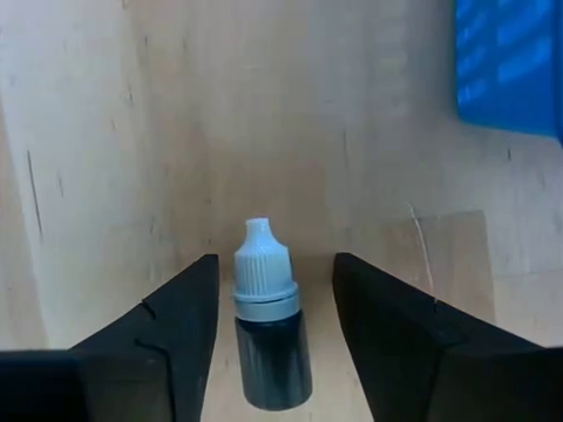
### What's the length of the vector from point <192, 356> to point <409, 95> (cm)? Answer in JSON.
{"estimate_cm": 8.6}

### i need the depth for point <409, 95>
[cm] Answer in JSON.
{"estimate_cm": 10.7}

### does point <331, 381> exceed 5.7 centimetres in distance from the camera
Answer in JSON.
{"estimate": true}

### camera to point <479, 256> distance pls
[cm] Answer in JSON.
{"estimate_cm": 11.1}

